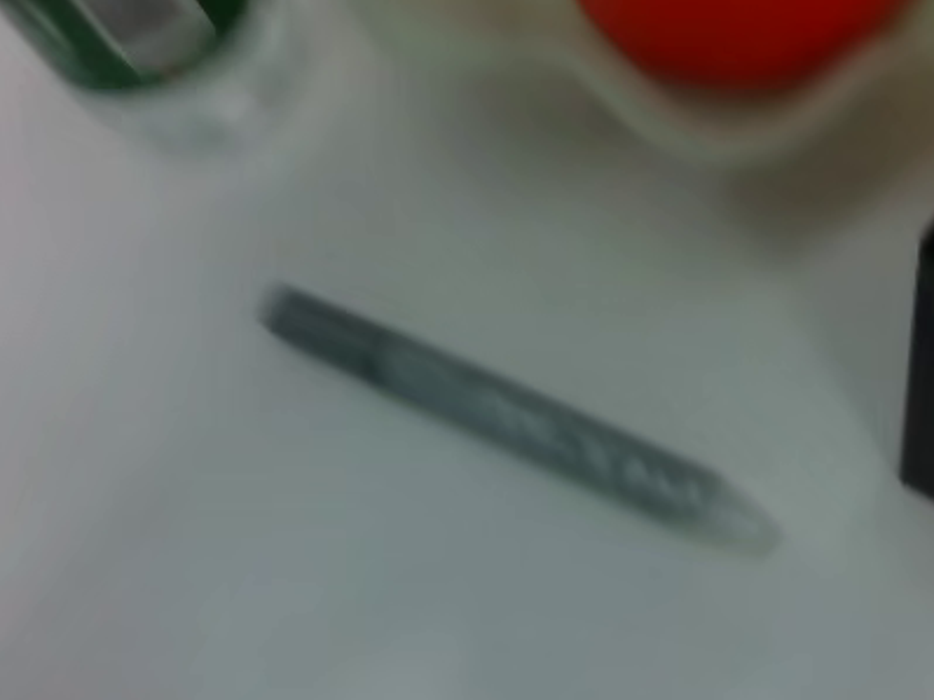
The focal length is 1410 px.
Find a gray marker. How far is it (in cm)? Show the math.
Position in the image: (513, 420)
Endpoints: (265, 305), (779, 539)
Size in the image = sqrt((779 - 265)^2 + (539 - 305)^2) = 565 px
Real size: about 12.8 cm
Depth = focal length * real size / size in the image = 1410 * 12.8 / 565 = 31.9 cm
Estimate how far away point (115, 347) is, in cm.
34.0
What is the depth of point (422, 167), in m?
0.342
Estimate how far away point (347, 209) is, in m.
0.342
